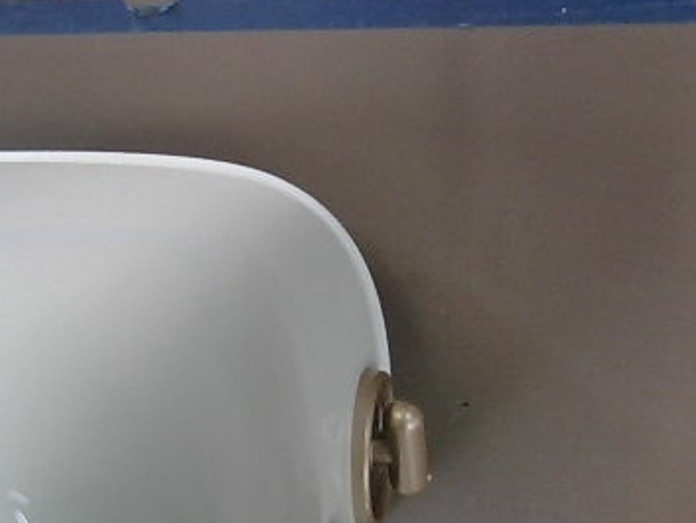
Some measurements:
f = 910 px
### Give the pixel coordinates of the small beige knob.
x=397, y=448

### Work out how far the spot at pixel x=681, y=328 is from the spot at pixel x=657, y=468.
41 mm

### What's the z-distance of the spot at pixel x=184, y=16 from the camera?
247 mm

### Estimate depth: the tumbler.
Tumbler not visible

